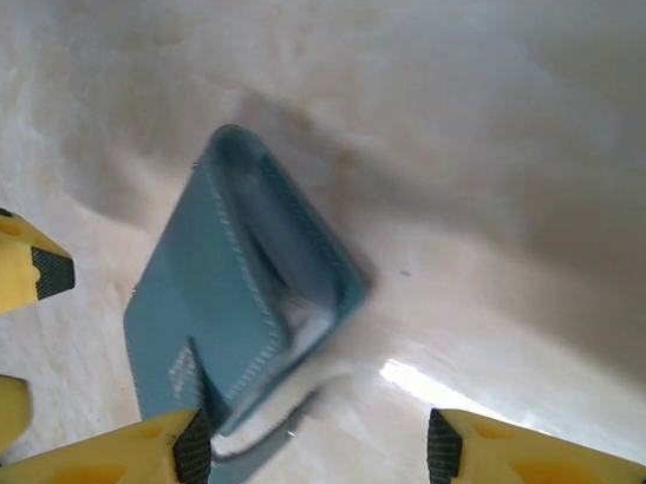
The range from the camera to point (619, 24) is 4 inches.
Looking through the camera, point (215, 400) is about 5 inches away.
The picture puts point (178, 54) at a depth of 7 inches.
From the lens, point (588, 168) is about 4 inches away.
